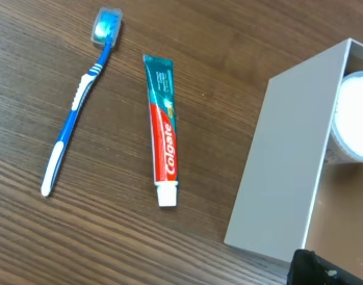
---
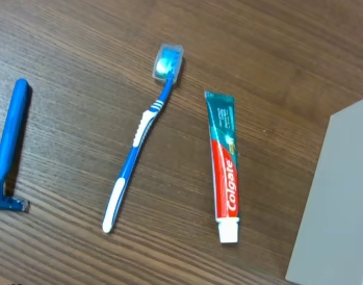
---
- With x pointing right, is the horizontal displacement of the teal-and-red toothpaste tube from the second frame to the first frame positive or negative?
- negative
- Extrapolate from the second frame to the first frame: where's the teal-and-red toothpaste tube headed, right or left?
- left
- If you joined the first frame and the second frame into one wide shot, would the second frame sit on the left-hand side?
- yes
